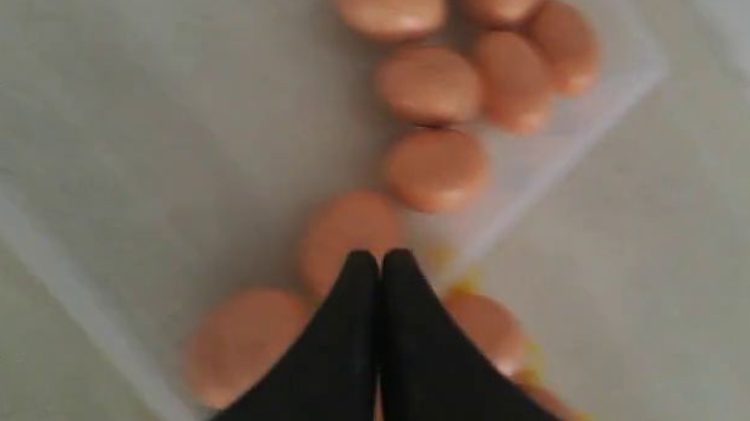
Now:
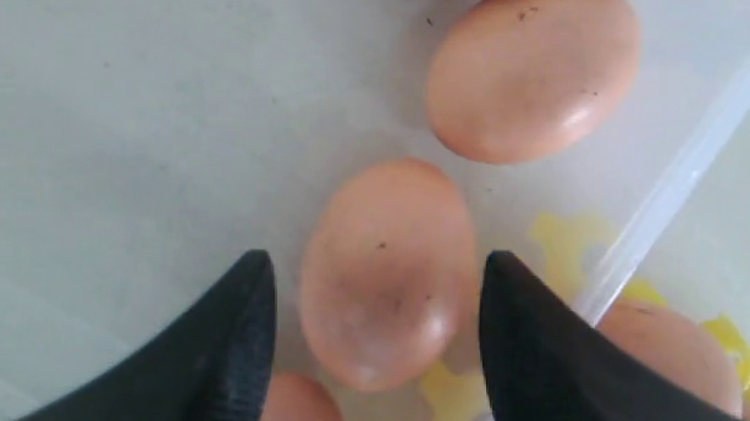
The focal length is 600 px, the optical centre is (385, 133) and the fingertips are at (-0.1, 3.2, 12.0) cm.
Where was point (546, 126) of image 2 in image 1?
[440, 192]
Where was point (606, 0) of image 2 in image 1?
[475, 145]
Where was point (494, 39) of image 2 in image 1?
[423, 146]
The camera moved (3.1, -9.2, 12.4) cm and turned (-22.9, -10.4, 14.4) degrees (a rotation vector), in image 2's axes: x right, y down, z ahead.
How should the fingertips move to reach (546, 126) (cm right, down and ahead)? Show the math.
Same point in image 1: (440, 192)
Lens distortion: small
Corrected for the turn = (440, 192) rotated by (22.9, 10.4, -14.4) degrees = (541, -86)
Disparity in y = -86 - 126 = -212 px
Pixels from centre = -86 - 133 = -219 px
Depth = (focal length · move down - pixels from centre · move ahead) / disparity = (600 · (-9.2) - (-219) · 12.4) / (-212) = (-5520 - (-2715.6)) / (-212) = -2804.4 / (-212) = 13.2 cm
Right of the camera = (x - centre x) · depth / focal length = (546 - 385) · 13.2 / 600 = 3.5 cm
Down from the camera = (y - centre y) · depth / focal length = (126 - 133) · 13.2 / 600 = -0.2 cm
From the fingertips = (right, down, depth) - fingertips = (3.5, -0.2, 13.2) - (-0.1, 3.2, 12.0) = (3.6, -3.4, 1.2) cm
Between the fingers? no
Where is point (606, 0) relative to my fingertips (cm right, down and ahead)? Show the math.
Same point in image 1: (475, 145)
Lens distortion: small
Corrected for the turn = (475, 145) rotated by (22.9, 10.4, -14.4) degrees = (571, -152)
Disparity in y = -152 - 0 = -152 px
Pixels from centre = -152 - 133 = -285 px
Depth = (focal length · move down - pixels from centre · move ahead) / disparity = (600 · (-9.2) - (-285) · 12.4) / (-152) = (-5520 - (-3534)) / (-152) = -1986 / (-152) = 13.1 cm
Right of the camera = (x - centre x) · depth / focal length = (606 - 385) · 13.1 / 600 = 4.8 cm
Down from the camera = (y - centre y) · depth / focal length = (0 - 133) · 13.1 / 600 = -2.9 cm
From the fingertips = (right, down, depth) - fingertips = (4.8, -2.9, 13.1) - (-0.1, 3.2, 12.0) = (4.9, -6.1, 1.1) cm
Between the fingers? no
